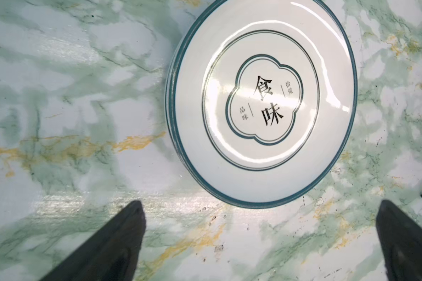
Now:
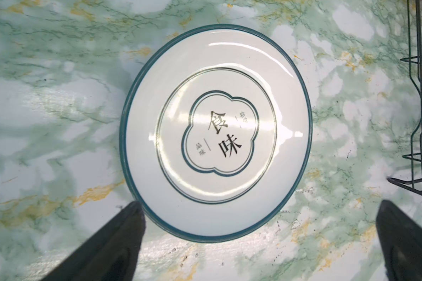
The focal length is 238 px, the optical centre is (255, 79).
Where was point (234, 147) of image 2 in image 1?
[276, 116]
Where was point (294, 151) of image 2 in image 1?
[333, 130]
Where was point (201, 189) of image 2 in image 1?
[241, 154]
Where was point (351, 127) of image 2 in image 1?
[385, 114]
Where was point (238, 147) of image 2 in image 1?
[280, 117]
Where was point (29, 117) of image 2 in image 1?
[74, 54]
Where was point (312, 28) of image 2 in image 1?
[363, 4]
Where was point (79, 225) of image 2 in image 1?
[117, 171]
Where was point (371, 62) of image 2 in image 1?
[415, 50]
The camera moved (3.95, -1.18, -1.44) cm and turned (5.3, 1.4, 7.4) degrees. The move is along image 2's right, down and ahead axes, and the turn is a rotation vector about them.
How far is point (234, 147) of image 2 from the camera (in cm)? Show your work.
Same point in image 1: (276, 116)
Lens distortion: small
Corrected for the turn = (276, 116) rotated by (-5.3, -1.4, -7.4) degrees = (277, 136)
Disparity in x = 277 − 234 = 43 px
Pixels from centre = 277 − 255 = 22 px
Depth = (focal length × move right − pixels from centre × move ahead) / disparity = (238 × 3.95 − 22 × (-1.44)) / 43 = (940.1 − (-31.68)) / 43 = 971.78 / 43 = 22.6 cm
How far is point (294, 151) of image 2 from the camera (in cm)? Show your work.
Same point in image 1: (333, 130)
Lens distortion: small
Corrected for the turn = (333, 130) rotated by (-5.3, -1.4, -7.4) degrees = (336, 143)
Disparity in x = 336 − 294 = 42 px
Pixels from centre = 336 − 255 = 81 px
Depth = (focal length × move right − pixels from centre × move ahead) / disparity = (238 × 3.95 − 81 × (-1.44)) / 42 = (940.1 − (-116.64)) / 42 = 1056.74 / 42 = 25.2 cm
